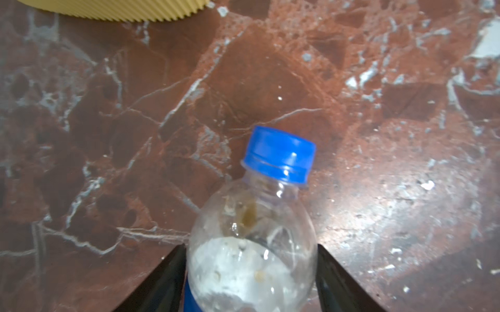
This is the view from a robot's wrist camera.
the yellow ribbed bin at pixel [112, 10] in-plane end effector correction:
left by 8 centimetres / up by 11 centimetres
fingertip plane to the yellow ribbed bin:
7 centimetres
